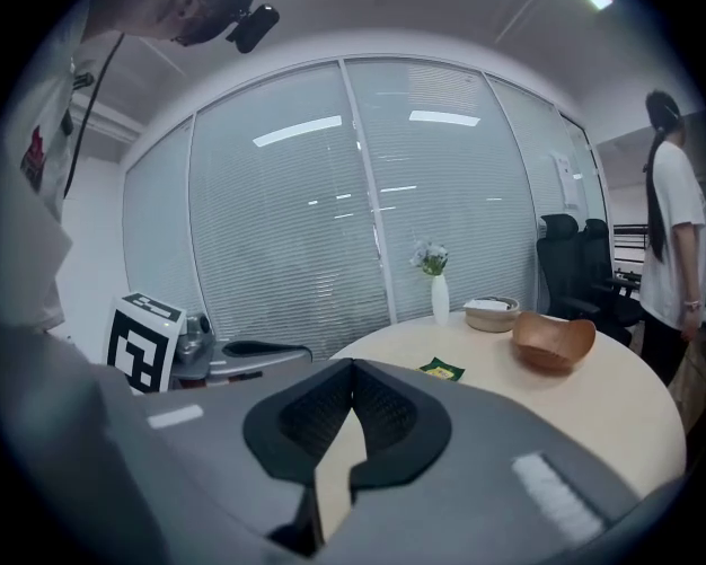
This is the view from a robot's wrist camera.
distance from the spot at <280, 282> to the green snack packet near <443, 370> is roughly 0.797 metres
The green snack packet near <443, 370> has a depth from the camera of 0.411 metres.
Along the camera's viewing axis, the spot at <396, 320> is 0.858 metres out.
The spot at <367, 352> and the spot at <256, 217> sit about 0.837 metres from each other.
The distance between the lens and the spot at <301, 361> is 0.165 metres.
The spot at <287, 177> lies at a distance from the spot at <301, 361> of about 0.901 metres.
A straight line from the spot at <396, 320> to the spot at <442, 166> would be 0.858 metres long.
